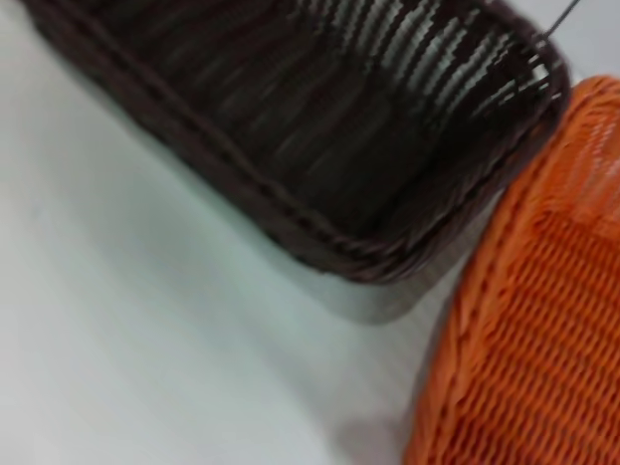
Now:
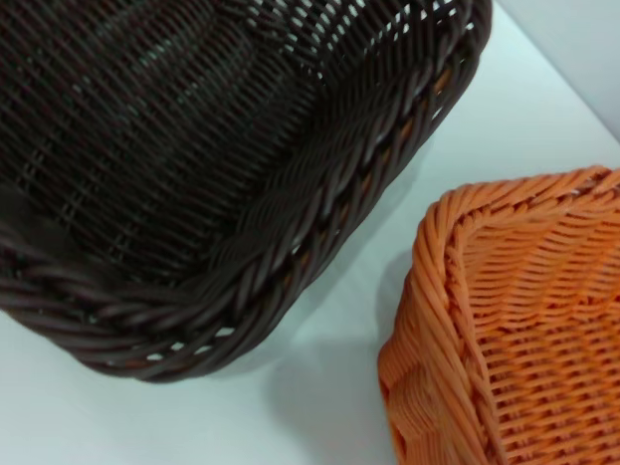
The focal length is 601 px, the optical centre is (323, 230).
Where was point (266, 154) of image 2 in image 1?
[401, 182]
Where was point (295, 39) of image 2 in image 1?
[421, 104]
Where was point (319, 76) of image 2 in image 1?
[439, 130]
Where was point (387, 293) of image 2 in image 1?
hidden
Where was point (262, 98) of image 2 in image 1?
[398, 143]
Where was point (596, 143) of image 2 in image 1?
out of view
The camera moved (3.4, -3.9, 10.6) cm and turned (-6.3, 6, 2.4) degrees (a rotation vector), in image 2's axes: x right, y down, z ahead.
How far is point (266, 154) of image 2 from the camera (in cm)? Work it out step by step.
In image 1: (401, 182)
Lens distortion: small
Without the rotation = (401, 182) rotated by (6.3, -6, -2.4) degrees = (335, 113)
Disparity in x = 335 - 266 = 69 px
Pixels from centre = 335 - 323 = 12 px
Depth = (focal length · move right - pixels from centre · move ahead) / disparity = (601 · 3.4 - 12 · 10.6) / 69 = (2043.4 - 127.2) / 69 = 1916.2 / 69 = 27.8 cm
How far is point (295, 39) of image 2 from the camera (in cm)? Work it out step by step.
In image 1: (421, 104)
Lens distortion: small
Without the rotation = (421, 104) rotated by (6.3, -6, -2.4) degrees = (352, 32)
Disparity in x = 352 - 295 = 57 px
Pixels from centre = 352 - 323 = 29 px
Depth = (focal length · move right - pixels from centre · move ahead) / disparity = (601 · 3.4 - 29 · 10.6) / 57 = (2043.4 - 307.4) / 57 = 1736 / 57 = 30.5 cm
